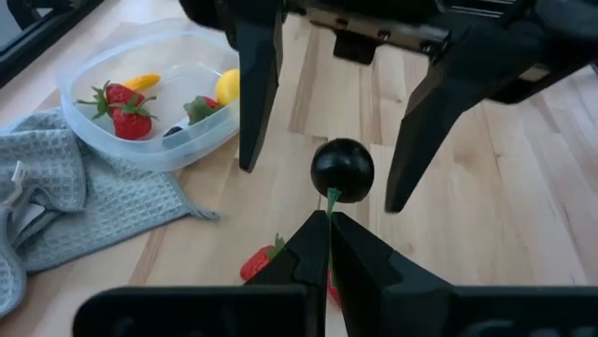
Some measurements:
Report the depth difference of the surface at (483,219) with respect to the grey cloth at (75,206). No need to be exact. 0.04 m farther.
Compute the norm of the vector from the surface at (450,300) to the grey cloth at (75,206). No need to be exact. 0.30 m
Not the pixel distance, the real one: how far is the surface at (67,111) from the surface at (359,252)? No need to be exact. Straight line: 0.29 m.
Checking: how far is the surface at (67,111) from my camera right now? No need to be exact. Roughly 0.26 m.
please estimate depth for the surface at (423,271)
No need to be exact. Roughly 0.06 m.
When you look at this photo, can you tell me which of the two, the surface at (359,252) or the surface at (499,224), is positioned farther away from the camera that took it? The surface at (499,224) is further away.
i need the depth for the surface at (428,168)
No need to be exact. It's 0.32 m away.
Quick check: how far is the surface at (423,271) from the surface at (428,168)? No need to be exact. It comes to 0.28 m.
